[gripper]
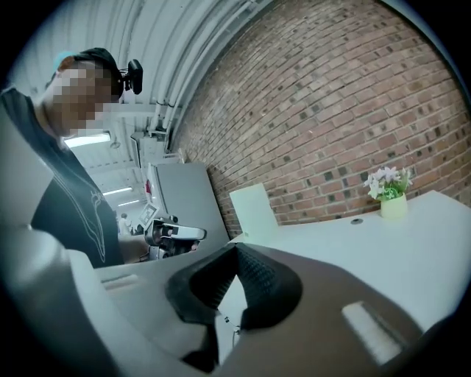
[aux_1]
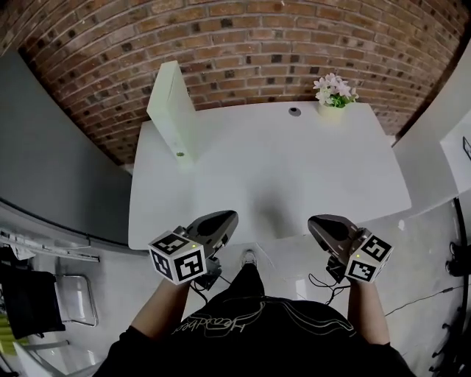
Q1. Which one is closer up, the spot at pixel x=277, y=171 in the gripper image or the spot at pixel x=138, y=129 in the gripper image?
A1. spot at pixel x=277, y=171 in the gripper image

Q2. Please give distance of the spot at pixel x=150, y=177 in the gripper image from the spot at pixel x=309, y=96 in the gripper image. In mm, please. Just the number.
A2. 1269

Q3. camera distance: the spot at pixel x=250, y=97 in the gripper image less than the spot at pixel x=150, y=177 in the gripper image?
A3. Yes.

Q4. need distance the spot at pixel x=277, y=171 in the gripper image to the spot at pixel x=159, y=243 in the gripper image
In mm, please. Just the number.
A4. 696

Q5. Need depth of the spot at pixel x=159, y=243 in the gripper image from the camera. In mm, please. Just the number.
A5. 218

